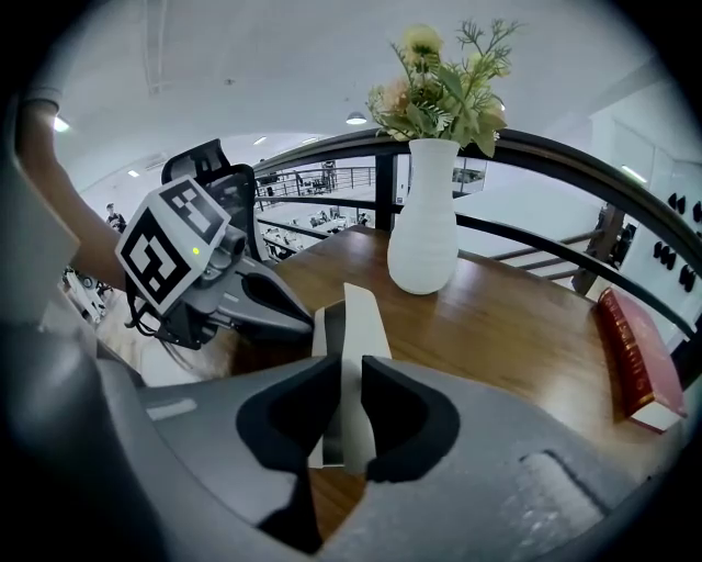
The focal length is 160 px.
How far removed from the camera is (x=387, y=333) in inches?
7.61

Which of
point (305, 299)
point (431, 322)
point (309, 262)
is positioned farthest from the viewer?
point (309, 262)

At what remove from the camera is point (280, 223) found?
105.4cm

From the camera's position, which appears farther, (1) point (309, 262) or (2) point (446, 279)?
(1) point (309, 262)

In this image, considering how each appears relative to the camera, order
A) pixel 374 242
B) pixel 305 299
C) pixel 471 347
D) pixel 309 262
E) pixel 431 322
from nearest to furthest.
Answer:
pixel 471 347
pixel 431 322
pixel 305 299
pixel 309 262
pixel 374 242

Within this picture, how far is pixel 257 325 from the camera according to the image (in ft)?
0.44

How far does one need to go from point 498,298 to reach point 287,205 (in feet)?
13.56

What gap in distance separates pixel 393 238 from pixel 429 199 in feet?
0.25

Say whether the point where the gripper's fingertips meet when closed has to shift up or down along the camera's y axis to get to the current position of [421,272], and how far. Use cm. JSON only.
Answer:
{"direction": "up", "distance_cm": 5.7}

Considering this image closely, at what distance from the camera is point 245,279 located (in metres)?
0.15

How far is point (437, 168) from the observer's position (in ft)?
0.49

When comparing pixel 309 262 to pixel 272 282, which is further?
pixel 309 262

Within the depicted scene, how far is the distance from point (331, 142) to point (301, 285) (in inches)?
20.49

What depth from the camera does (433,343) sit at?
0.17m

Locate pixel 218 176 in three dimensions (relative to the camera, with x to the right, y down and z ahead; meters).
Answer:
(-0.563, -0.428, 0.536)

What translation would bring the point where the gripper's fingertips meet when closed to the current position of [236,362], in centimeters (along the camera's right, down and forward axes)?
(-13.2, 5.3, 5.9)

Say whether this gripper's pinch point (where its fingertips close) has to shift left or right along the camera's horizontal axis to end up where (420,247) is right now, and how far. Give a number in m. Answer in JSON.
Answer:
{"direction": "right", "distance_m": 0.094}

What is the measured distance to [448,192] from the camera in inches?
6.56

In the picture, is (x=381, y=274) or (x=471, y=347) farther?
(x=381, y=274)

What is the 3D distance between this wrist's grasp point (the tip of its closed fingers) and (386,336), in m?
0.10

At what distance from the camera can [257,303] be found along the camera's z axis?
0.460 ft

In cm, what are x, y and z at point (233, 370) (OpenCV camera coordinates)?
(-13.9, 11.2, 15.7)

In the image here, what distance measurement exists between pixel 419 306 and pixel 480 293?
0.381 ft

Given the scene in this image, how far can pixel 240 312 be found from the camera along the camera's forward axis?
122mm

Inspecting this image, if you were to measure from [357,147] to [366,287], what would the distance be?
455 millimetres

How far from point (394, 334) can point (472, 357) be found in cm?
9.5

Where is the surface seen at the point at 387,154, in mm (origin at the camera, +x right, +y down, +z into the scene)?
(108, -351, 409)
